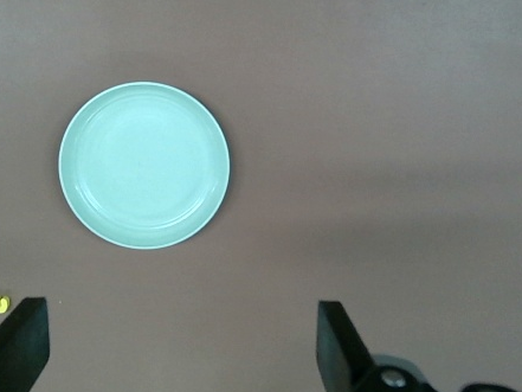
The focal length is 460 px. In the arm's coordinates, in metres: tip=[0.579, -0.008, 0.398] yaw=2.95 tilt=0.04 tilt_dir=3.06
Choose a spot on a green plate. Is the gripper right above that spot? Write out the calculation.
Green plate: at (145, 166)
Spot straight below the gripper: (193, 157)
Offset right in the picture ≈ -0.059 m
Offset up in the picture ≈ -0.010 m
Picture right, in the arm's axes = (cos(yaw), sin(yaw)) = (cos(2.95), sin(2.95)) = (-0.982, 0.190)
Picture up, in the arm's axes = (-sin(yaw), cos(yaw)) = (-0.190, -0.982)
Move = offset right × picture right + offset up × picture up = -0.059 × (-0.982, 0.190) + (-0.010) × (-0.190, -0.982) = (0.060, -0.001) m
New position = tip + move = (0.579, -0.008) + (0.060, -0.001) = (0.639, -0.009) m
Distance to move = √(0.060² + (-0.001)²) = 0.060 m
Lined up (within 0.02 m)? 0.060 ≥ 0.02, so no
